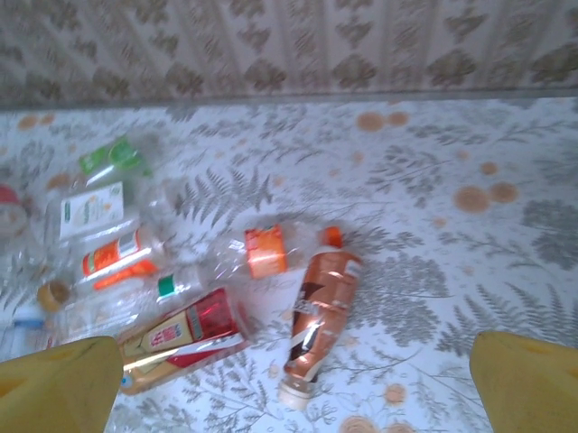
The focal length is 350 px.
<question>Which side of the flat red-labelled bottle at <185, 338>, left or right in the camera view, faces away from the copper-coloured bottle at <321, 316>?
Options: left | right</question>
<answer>left</answer>
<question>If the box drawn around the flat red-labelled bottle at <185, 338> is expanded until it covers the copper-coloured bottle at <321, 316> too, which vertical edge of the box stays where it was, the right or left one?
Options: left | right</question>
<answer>left</answer>
